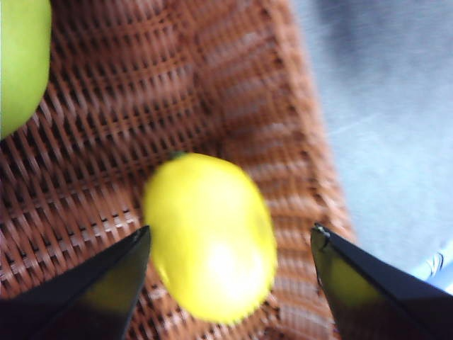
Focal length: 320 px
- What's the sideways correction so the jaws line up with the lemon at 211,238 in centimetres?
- It comes to 0.9 centimeters left.
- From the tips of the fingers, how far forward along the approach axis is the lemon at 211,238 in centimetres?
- 0.6 centimeters ahead.
